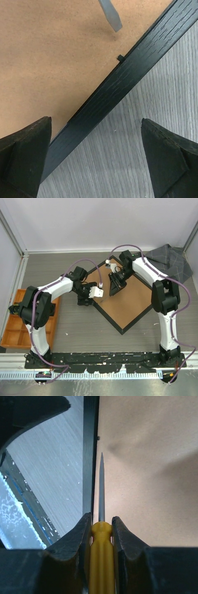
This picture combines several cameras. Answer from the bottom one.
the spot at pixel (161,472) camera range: 17.2 centimeters
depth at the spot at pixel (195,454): 14.5 centimeters
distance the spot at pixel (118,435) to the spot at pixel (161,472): 6.0 centimeters
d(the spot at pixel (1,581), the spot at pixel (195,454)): 15.8 centimeters
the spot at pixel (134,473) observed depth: 19.5 centimeters
